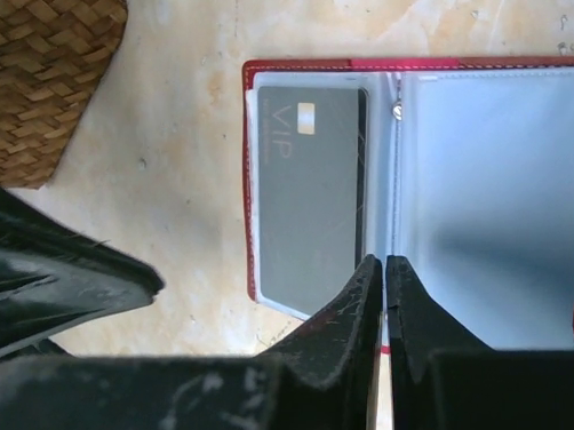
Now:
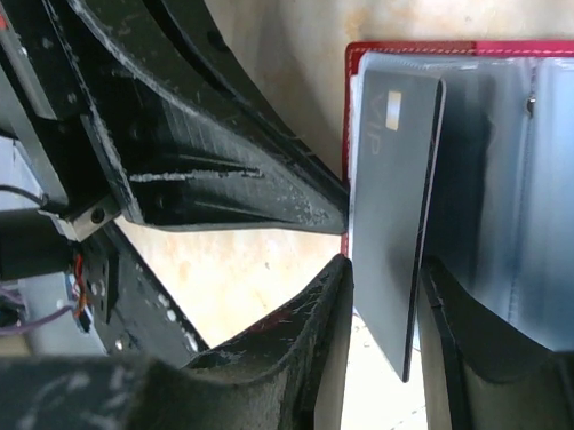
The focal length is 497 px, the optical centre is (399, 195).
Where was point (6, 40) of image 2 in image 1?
out of view
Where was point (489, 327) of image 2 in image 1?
on the gripper
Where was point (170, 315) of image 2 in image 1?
hidden
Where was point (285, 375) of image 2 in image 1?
on the gripper
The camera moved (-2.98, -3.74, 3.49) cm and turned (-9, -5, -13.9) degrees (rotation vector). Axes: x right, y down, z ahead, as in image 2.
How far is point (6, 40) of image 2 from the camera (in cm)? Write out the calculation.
Same point in image 1: out of view, so can't triangulate
Depth by eye ~ 14.5 cm
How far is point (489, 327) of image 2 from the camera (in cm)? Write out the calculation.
Same point in image 1: it moves with the camera, so can't triangulate
Depth by eye ~ 8.9 cm
